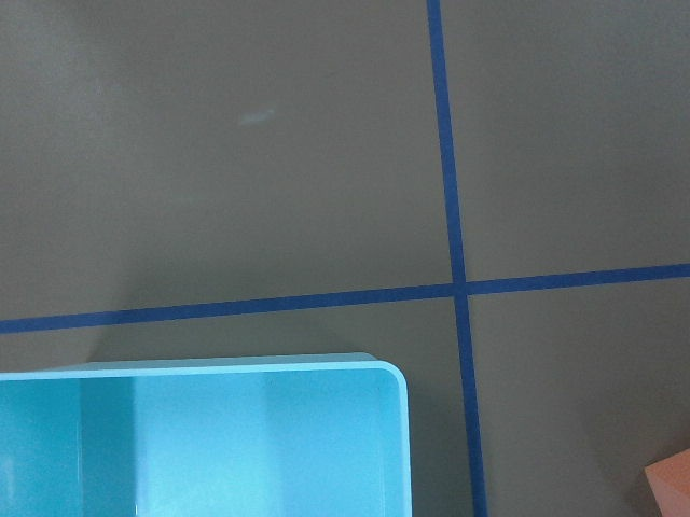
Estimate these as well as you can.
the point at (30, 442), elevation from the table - 5.0 centimetres
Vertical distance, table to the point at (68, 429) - 1.5 centimetres
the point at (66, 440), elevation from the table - 1.8 centimetres
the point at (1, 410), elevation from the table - 7.2 centimetres
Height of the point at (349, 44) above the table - 0.0 centimetres
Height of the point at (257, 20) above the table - 0.0 centimetres
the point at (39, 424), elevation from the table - 4.2 centimetres
